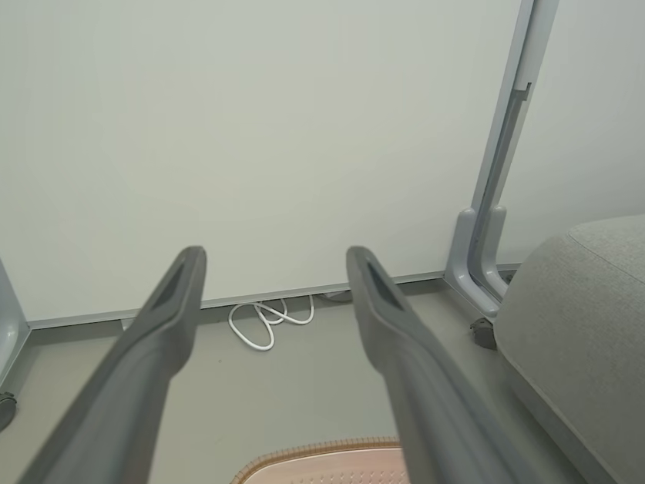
Estimate the real-world distance between pixel (316, 126) and pixel (213, 466). Give it in centimetres.
Answer:
58.2
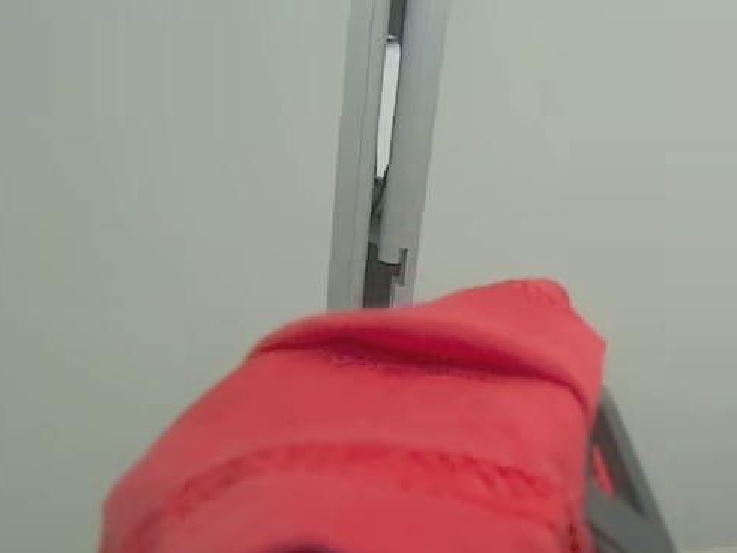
Estimate the real-world distance between pixel (18, 459) and pixel (239, 299). Give it in centimetres.
Answer:
22.5
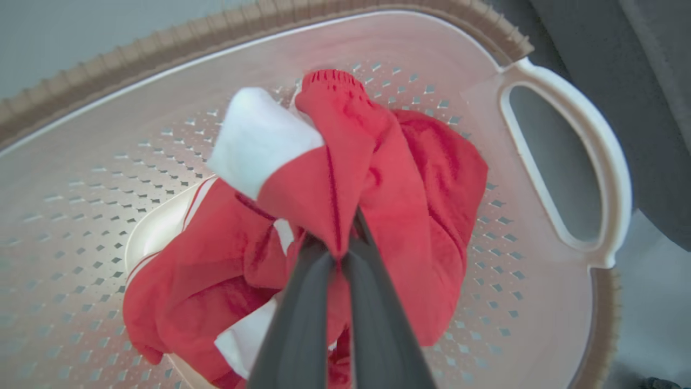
Estimate the real-world distance between pixel (490, 313) and pixel (309, 68). Give it in centimetres.
Answer:
19.7
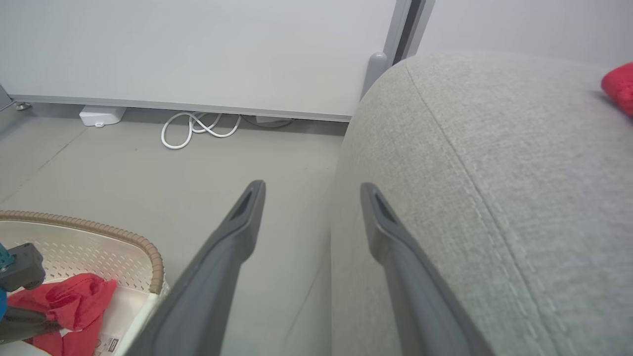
Estimate the real-world distance between pixel (118, 182) and pixel (388, 220). Give it in centimetres.
Answer:
62.7
